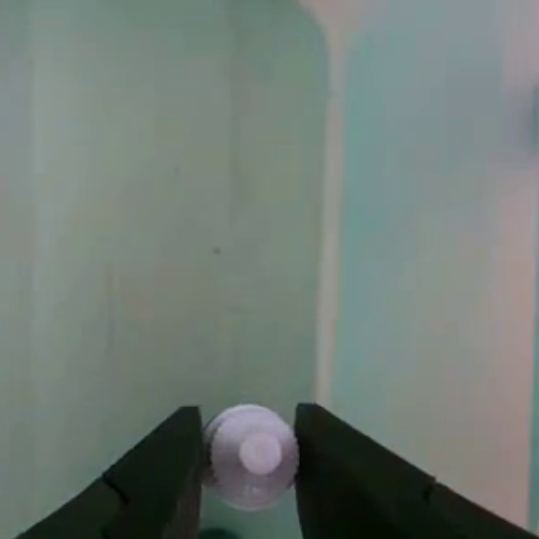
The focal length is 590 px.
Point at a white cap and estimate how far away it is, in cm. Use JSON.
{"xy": [253, 456], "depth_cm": 9.2}
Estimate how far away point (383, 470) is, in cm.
7.7
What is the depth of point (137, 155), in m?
0.140
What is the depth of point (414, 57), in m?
0.149
